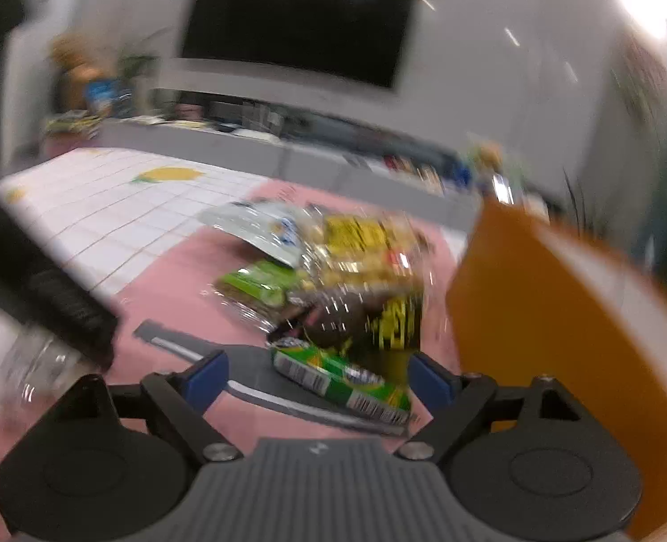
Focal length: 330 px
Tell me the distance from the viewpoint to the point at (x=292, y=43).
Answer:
approx. 4.6 feet
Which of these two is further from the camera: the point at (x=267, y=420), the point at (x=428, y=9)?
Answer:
the point at (x=428, y=9)
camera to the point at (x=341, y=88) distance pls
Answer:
approx. 5.1 feet
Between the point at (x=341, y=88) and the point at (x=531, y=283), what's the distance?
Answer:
approx. 5.6 feet
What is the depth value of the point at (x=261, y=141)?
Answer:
approx. 4.9 feet
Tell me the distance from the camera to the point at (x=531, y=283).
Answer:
approx. 0.5 feet
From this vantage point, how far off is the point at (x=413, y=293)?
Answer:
approx. 0.7 feet
